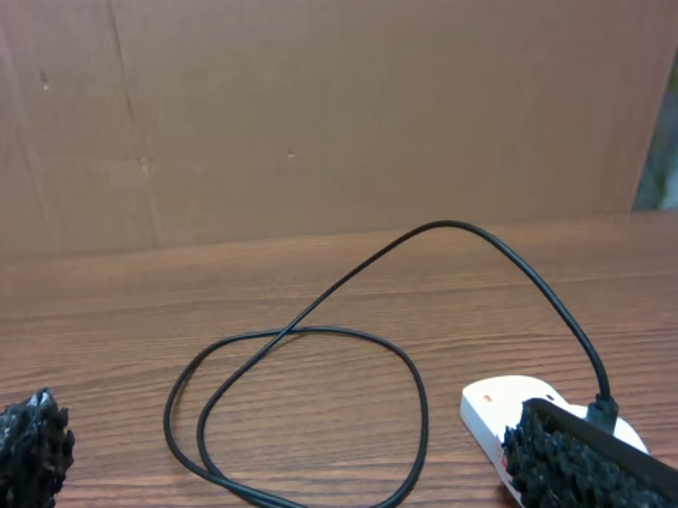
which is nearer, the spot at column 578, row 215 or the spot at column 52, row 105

The spot at column 52, row 105.

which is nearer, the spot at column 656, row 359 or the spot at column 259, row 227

The spot at column 656, row 359.

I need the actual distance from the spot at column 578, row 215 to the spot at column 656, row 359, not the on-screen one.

32.2 cm.

